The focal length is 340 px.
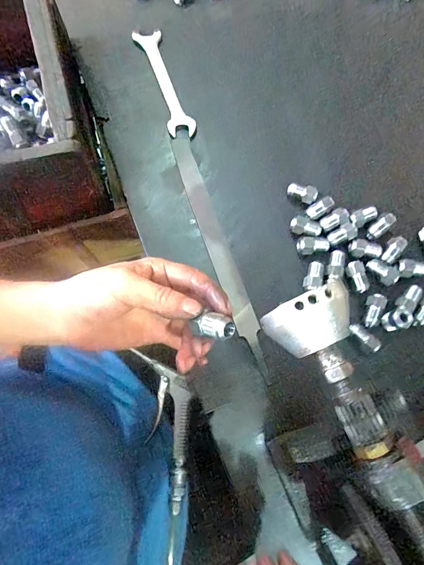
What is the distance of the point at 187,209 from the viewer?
0.396m

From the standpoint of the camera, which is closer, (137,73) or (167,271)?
(167,271)

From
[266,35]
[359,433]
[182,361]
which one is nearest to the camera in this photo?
[359,433]

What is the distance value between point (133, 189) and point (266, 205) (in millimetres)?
160

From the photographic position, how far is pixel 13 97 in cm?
43.4

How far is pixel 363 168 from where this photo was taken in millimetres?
406

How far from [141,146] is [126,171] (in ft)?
0.124

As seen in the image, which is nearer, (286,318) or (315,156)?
(286,318)

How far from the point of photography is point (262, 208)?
0.392 meters

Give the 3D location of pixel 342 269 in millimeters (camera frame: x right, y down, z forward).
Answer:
(141, -14, 368)

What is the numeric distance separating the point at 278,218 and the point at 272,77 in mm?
194

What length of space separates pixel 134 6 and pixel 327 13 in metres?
0.267

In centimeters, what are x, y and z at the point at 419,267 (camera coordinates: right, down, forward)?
(22.5, -1.6, 36.8)

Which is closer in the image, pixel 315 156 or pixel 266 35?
pixel 315 156

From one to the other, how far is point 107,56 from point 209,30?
140mm

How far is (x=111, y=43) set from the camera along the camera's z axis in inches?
18.09

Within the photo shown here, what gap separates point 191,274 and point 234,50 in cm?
35.4

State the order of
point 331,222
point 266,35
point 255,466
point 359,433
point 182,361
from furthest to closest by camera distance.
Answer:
1. point 266,35
2. point 331,222
3. point 255,466
4. point 182,361
5. point 359,433

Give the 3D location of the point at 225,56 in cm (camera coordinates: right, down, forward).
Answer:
(1.8, -29.5, 44.4)

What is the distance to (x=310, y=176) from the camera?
0.396m

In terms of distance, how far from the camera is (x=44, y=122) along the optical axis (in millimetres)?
402

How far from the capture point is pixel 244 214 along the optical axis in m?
0.392

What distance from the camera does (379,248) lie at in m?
0.374
